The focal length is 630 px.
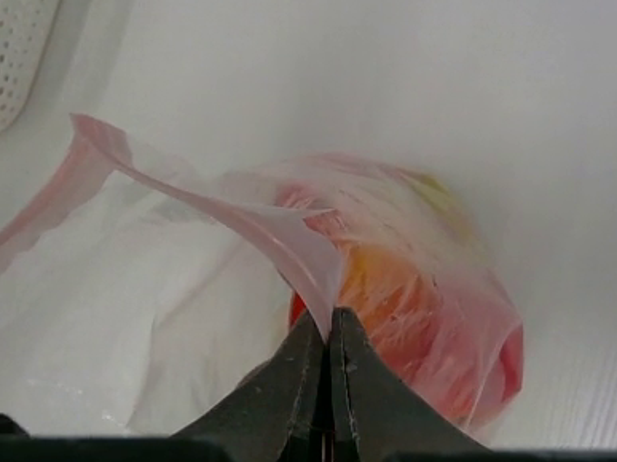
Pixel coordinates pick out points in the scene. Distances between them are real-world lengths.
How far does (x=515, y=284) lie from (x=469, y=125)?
11.3 cm

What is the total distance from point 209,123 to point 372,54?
13.1 cm

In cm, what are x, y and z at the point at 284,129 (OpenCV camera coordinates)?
(-1.7, -7.4, 45.9)

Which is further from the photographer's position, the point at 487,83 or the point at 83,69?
the point at 83,69

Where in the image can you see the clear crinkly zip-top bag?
(163, 285)

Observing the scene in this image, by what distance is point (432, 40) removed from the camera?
0.441 meters

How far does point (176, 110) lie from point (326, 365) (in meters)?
0.405

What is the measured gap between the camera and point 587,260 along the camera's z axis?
0.392 metres

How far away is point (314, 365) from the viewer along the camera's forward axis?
10.6 centimetres

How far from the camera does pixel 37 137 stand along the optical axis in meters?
0.511

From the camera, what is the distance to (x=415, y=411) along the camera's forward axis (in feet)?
0.282

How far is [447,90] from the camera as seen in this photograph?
1.420ft

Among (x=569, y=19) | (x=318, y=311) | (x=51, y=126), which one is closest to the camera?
(x=318, y=311)

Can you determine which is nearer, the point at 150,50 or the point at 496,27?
the point at 496,27

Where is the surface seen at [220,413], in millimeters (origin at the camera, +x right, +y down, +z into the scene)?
(-12, 25, 85)

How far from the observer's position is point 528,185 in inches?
16.08

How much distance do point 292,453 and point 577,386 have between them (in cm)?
36.5

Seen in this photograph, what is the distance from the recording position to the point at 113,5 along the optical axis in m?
0.513
